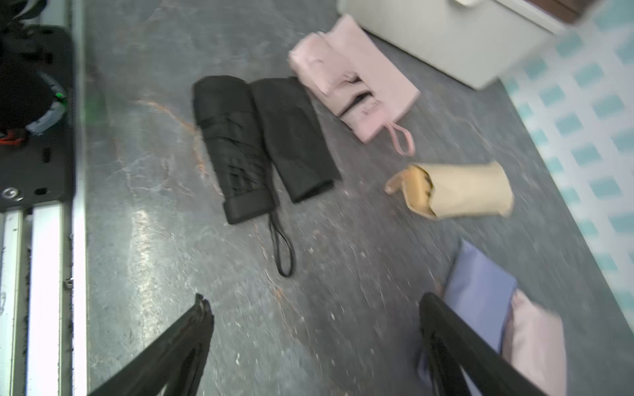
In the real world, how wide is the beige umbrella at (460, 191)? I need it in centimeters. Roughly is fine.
Probably around 7 cm.
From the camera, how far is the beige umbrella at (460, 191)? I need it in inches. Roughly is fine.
It's roughly 12 in from the lens.
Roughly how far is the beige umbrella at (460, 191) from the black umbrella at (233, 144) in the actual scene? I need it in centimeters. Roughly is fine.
Roughly 30 cm in a straight line.
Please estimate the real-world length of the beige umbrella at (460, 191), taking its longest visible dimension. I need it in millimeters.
190 mm end to end.
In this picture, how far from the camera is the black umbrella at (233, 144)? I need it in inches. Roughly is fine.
Depth: 10 in.
